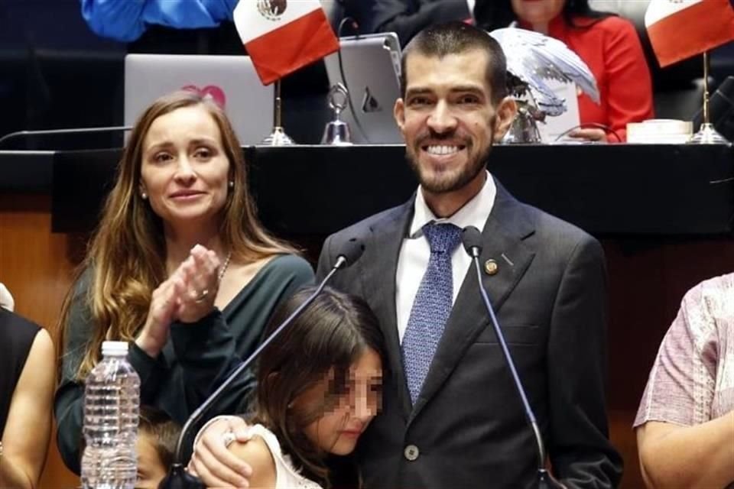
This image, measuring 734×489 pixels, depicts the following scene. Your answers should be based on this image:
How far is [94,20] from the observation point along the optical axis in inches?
380

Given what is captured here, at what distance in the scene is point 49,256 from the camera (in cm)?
725

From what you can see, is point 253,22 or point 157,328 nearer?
point 157,328

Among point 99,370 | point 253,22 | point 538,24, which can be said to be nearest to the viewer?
point 99,370

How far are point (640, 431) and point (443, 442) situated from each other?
1.07 ft

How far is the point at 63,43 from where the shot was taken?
1141 centimetres

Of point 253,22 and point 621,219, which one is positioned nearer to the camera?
point 621,219

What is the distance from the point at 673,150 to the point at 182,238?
1037 mm

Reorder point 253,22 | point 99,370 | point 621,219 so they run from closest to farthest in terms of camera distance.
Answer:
point 99,370, point 621,219, point 253,22

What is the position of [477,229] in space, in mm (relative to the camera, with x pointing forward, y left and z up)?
(4801, -176, 24)

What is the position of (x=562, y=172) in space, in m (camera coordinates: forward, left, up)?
(6.37, -0.41, 0.15)

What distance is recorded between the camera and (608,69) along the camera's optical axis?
28.9 feet

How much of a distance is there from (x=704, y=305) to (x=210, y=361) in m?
0.98

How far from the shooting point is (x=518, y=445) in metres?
4.94

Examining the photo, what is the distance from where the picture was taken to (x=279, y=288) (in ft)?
19.6

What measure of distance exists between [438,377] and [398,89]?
2823 mm

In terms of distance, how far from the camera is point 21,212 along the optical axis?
286 inches

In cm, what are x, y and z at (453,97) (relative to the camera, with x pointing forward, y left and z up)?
(521, -15, 25)

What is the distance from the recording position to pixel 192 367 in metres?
5.52

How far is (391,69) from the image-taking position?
7.73m

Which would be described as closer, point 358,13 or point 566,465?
point 566,465

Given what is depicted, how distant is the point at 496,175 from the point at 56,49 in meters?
5.20

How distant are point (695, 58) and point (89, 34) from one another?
303 cm
